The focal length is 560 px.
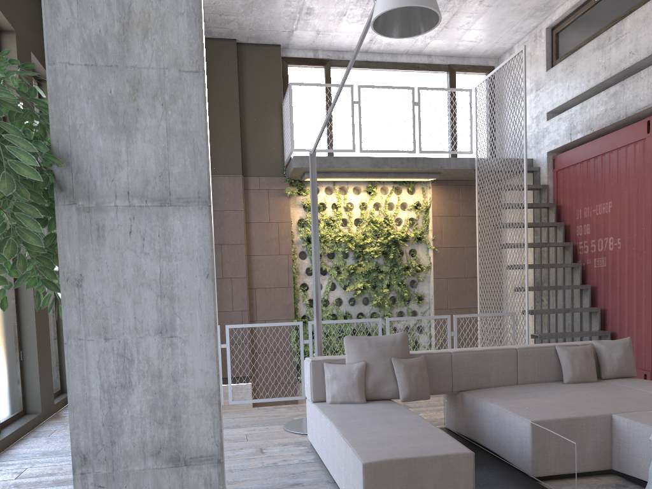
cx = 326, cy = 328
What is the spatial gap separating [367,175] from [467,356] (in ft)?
13.9

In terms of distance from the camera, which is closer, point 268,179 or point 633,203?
point 633,203

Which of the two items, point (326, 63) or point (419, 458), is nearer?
point (419, 458)

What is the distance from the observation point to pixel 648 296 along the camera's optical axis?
6426 millimetres

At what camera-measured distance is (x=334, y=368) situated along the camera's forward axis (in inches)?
179

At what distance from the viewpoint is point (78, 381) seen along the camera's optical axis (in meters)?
1.51

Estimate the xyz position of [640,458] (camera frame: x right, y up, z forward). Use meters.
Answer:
(2.03, -0.84, 3.62)

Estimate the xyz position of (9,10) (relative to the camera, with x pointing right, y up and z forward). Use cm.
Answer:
(-331, 333, 584)

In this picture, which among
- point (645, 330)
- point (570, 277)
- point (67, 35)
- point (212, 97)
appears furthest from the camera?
point (212, 97)

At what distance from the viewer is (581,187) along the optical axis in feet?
24.8

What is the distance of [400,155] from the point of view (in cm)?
909

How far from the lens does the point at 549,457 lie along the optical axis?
12.4ft

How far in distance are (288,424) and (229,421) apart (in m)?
0.70

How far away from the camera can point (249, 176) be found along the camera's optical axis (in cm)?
851

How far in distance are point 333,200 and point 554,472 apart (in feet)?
20.0

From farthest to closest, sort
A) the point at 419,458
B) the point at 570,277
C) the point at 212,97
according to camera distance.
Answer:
the point at 212,97
the point at 570,277
the point at 419,458

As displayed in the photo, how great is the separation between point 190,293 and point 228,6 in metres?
7.14

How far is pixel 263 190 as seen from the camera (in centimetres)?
855

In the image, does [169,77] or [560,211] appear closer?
[169,77]

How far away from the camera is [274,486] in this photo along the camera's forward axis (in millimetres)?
3921

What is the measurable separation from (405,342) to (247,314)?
4283mm

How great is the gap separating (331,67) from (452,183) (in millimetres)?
2649

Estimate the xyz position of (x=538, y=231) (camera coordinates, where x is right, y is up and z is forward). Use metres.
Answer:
(3.19, 1.46, 8.39)
